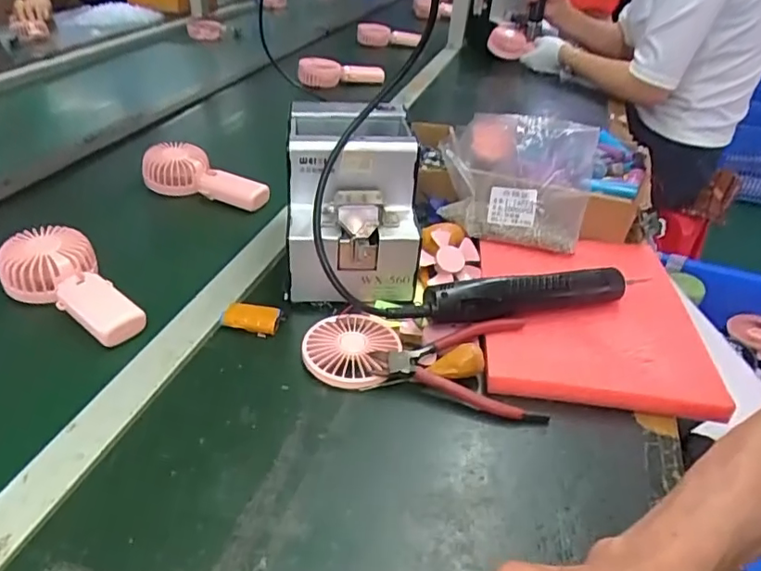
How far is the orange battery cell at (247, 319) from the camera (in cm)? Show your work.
Edge pixels: (224, 311), (278, 325)
Real span across the line of sight ≈ 5.3 cm
Span in the image = √((278 - 224)² + (325 - 311)²) = 56 px
Focal length ≈ 560 px
Distance from the camera = focal length × real span / span in the image = 560 × 5.3 / 56 = 53.0 cm
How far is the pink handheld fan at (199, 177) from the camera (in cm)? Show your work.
Edge pixels: (141, 164), (270, 189)
Real span across the line of sight ≈ 17.7 cm
Span in the image = √((270 - 141)² + (189 - 164)²) = 131 px
Distance from the camera = focal length × real span / span in the image = 560 × 17.7 / 131 = 75.7 cm
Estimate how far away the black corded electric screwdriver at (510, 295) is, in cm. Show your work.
Edge pixels: (419, 308), (625, 279)
Real span across the line of sight ≈ 19.7 cm
Span in the image = √((625 - 419)² + (308 - 279)²) = 208 px
Distance from the camera = focal length × real span / span in the image = 560 × 19.7 / 208 = 53.0 cm
